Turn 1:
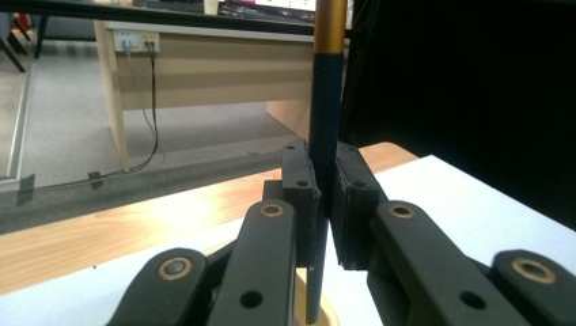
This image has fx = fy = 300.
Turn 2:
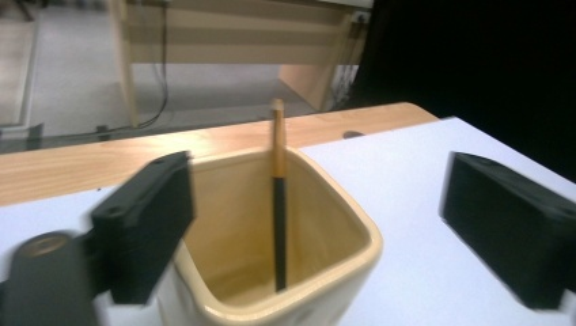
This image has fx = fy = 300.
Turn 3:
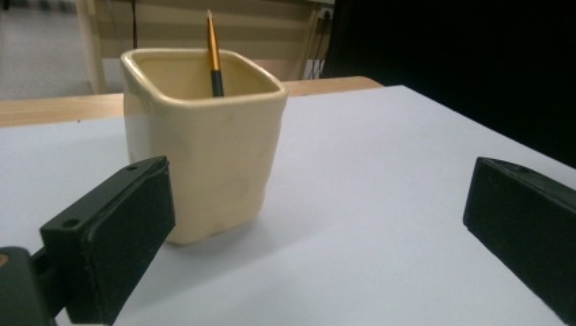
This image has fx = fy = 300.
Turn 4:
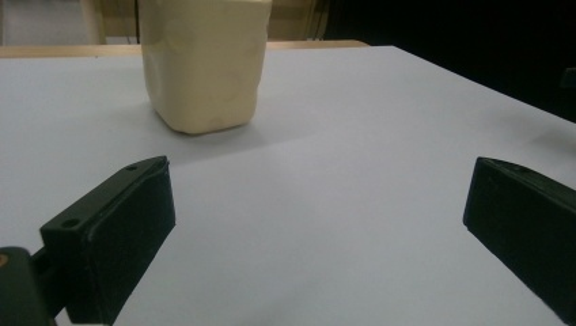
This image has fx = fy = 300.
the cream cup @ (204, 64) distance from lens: 0.21 meters.
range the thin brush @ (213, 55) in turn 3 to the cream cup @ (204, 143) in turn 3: 0.09 meters.
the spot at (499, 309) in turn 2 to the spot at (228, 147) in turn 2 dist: 0.32 meters.
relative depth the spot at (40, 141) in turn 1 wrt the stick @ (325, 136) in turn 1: 1.60 meters.
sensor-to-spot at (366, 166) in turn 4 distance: 0.27 meters.
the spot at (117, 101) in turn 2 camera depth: 1.73 meters.
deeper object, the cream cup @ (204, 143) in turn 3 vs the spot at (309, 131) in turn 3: The spot at (309, 131) in turn 3.
